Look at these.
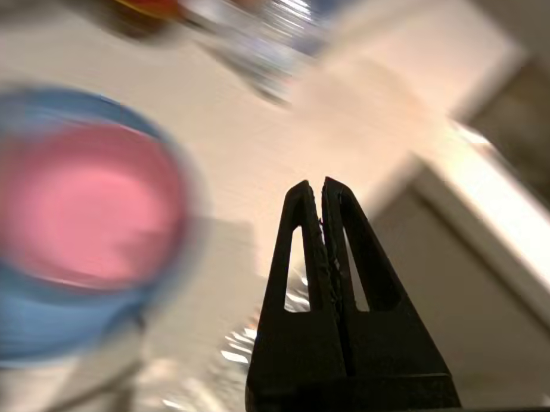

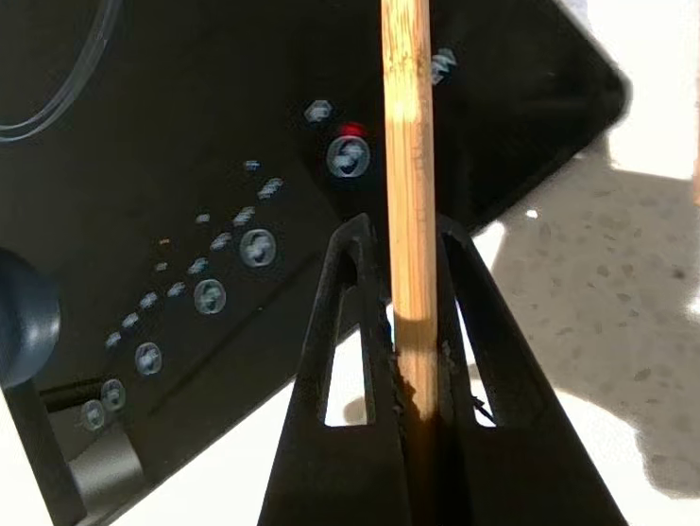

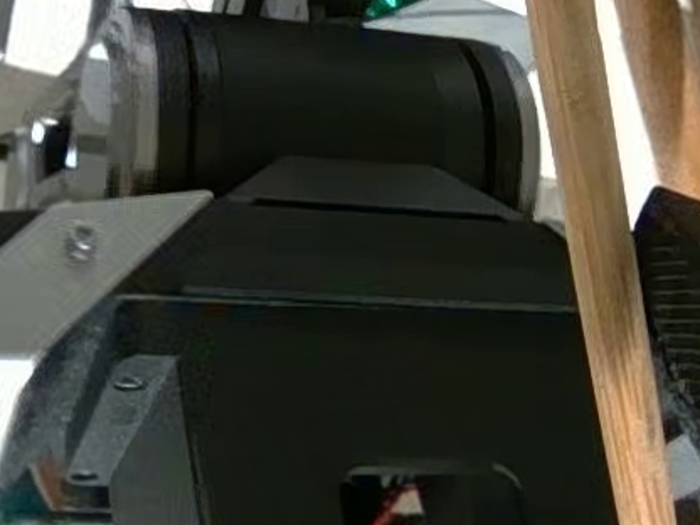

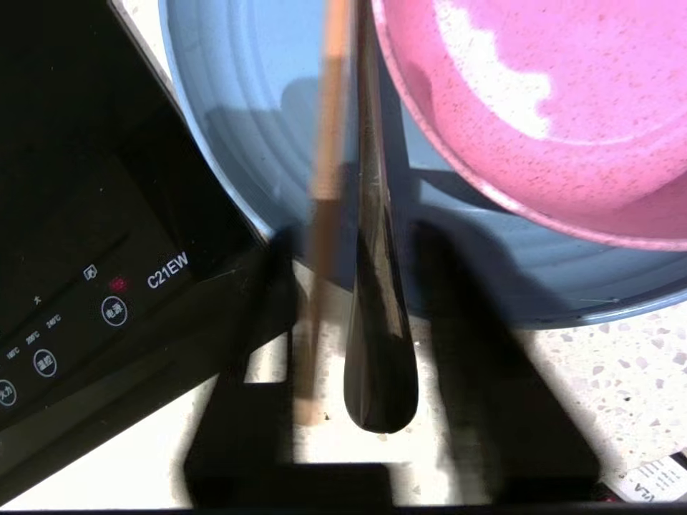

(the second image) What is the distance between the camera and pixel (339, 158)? about 0.194 m
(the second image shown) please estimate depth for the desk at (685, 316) about 0.149 m
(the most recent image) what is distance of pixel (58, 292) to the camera about 0.195 m
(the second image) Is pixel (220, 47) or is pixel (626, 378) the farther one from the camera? pixel (220, 47)
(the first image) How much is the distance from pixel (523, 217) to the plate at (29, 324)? about 0.516 m
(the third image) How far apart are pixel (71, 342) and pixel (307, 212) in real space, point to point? about 0.097 m
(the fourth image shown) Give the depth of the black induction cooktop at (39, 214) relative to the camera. about 0.192 m
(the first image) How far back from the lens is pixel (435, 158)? about 0.472 m
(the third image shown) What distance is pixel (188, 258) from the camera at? about 0.360 m
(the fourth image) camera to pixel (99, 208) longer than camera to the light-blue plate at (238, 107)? yep
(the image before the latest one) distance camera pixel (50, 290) about 0.339 m
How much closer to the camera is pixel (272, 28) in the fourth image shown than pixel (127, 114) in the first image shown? 0.178 m
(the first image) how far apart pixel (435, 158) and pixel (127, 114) about 0.351 m
